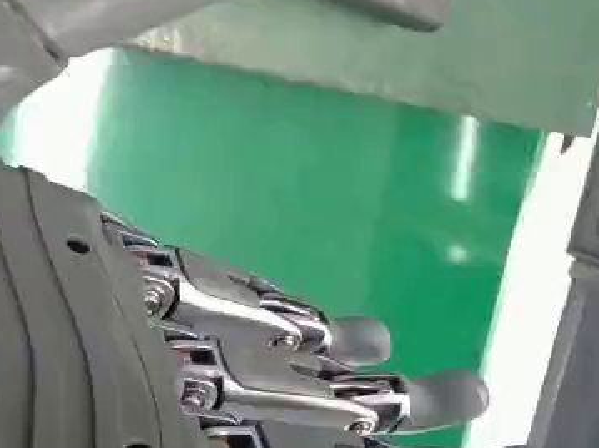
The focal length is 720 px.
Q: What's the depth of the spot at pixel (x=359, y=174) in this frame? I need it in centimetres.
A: 48.2 centimeters
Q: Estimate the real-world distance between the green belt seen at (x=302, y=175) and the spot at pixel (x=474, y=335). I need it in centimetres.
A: 33.5 centimeters
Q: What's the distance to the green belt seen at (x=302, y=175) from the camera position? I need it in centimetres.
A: 43.9 centimeters
